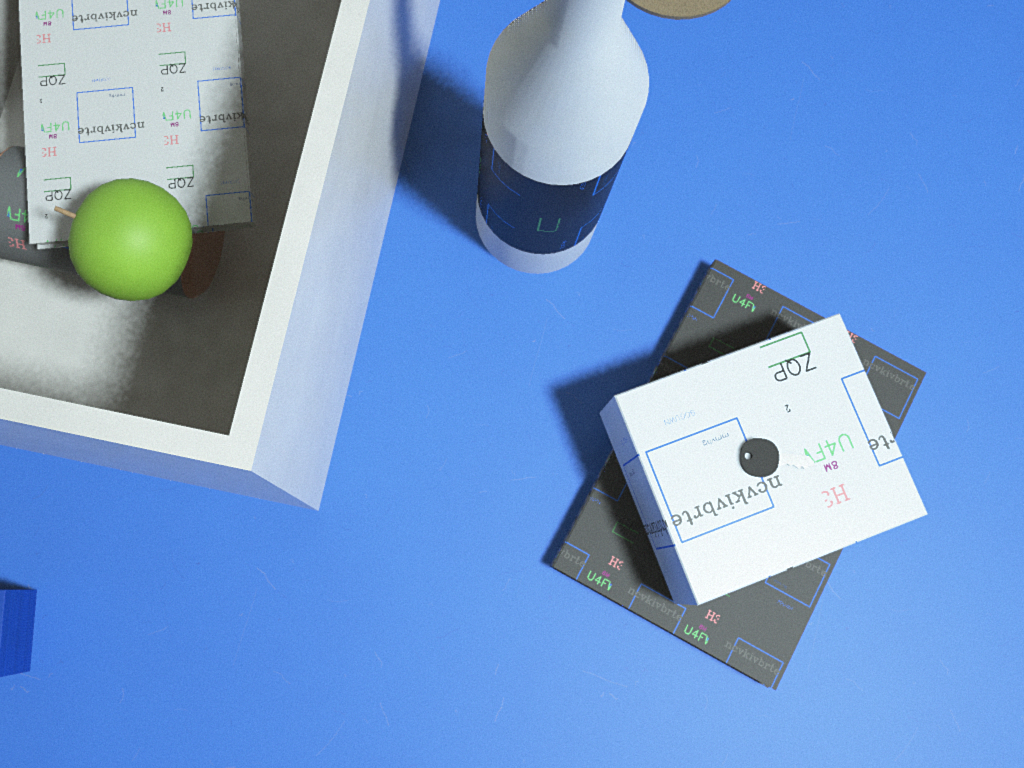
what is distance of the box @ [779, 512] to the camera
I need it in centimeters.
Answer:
57.2 centimetres.
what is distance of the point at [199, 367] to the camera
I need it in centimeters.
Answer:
64.3 centimetres.
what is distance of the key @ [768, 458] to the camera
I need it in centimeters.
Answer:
57.4 centimetres.
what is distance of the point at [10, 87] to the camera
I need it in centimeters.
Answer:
66.9 centimetres.
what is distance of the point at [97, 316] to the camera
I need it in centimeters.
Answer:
64.5 centimetres.
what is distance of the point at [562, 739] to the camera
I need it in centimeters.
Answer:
61.7 centimetres.
